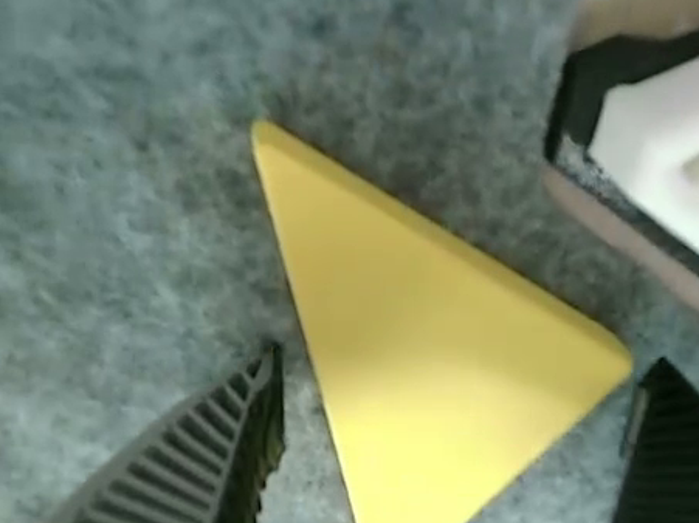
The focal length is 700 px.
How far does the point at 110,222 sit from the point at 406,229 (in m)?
0.046

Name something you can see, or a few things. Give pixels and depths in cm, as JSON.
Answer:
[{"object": "yellow triangle", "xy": [436, 356], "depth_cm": 11.5}]

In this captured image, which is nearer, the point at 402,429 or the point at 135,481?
the point at 135,481

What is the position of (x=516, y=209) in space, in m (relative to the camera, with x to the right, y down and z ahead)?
(0.026, -0.008, 0.110)

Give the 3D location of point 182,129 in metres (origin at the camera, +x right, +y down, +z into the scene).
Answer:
(-0.024, -0.019, 0.102)

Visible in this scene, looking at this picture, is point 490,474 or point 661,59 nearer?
point 661,59

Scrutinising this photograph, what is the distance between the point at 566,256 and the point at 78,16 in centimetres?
8.0

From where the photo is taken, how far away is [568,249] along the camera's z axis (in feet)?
0.371

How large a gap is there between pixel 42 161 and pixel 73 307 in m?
0.026

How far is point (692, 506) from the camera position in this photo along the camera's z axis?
0.090 meters

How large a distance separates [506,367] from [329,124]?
0.049 metres

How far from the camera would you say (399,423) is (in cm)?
12.2

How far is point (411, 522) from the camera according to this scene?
0.134 meters

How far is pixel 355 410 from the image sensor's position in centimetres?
12.0

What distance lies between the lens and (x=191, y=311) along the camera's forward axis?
0.117m

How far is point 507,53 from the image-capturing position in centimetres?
9.8

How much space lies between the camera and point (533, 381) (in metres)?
0.117
